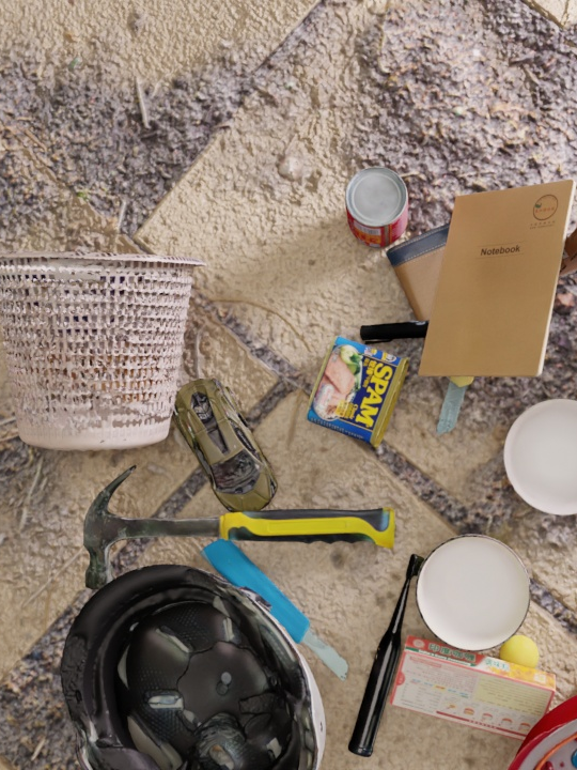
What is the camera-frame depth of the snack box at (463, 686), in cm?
100.3
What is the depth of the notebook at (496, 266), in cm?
99.9
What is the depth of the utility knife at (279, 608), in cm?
104.3
